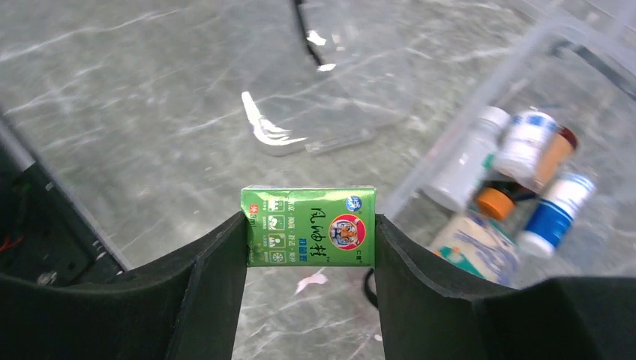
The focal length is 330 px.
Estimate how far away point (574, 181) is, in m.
0.299
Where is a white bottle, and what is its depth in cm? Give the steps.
Pixel: (451, 187)
Opposite edges: (439, 203), (508, 115)
Size in the image = √((508 - 439)² + (203 - 115)²) = 112 px
Actual size ≈ 10.4 cm
Depth = focal length · actual size / size in the image = 330 · 10.4 / 112 = 30.6 cm
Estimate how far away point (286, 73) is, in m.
0.338
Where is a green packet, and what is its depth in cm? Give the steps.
Pixel: (312, 224)
Opposite edges: (308, 188), (308, 265)
Size in the image = 265 - 188 = 77 px
Actual size ≈ 3.2 cm
Depth = focal length · actual size / size in the image = 330 · 3.2 / 77 = 13.7 cm
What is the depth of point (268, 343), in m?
0.308
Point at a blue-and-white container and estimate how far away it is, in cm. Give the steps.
Pixel: (571, 191)
Opposite edges: (529, 253), (580, 174)
Size in the image = √((580 - 529)² + (253 - 174)²) = 94 px
Actual size ≈ 8.9 cm
Depth = focal length · actual size / size in the image = 330 · 8.9 / 94 = 31.2 cm
